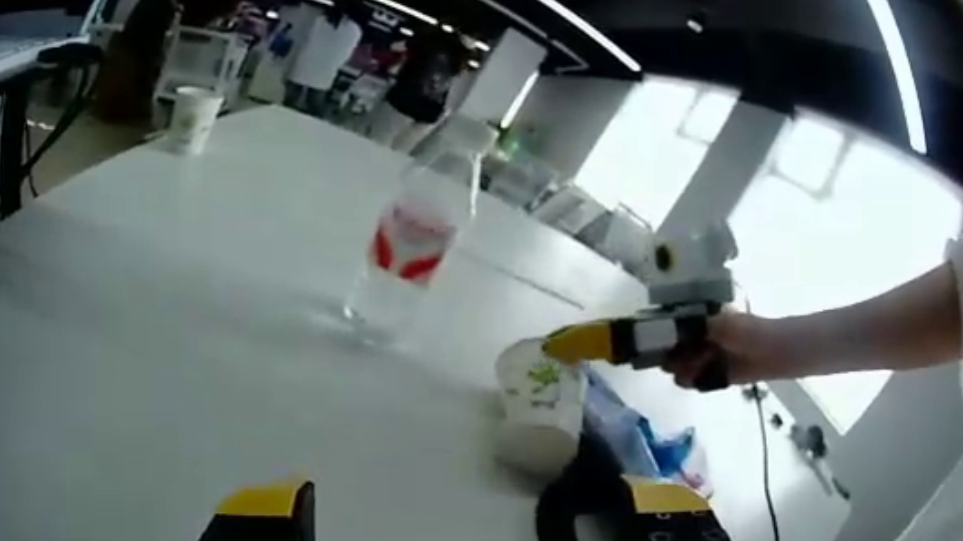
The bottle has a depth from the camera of 9 inches.
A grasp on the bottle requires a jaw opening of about 2 inches.
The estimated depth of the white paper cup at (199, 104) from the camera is 14 inches.
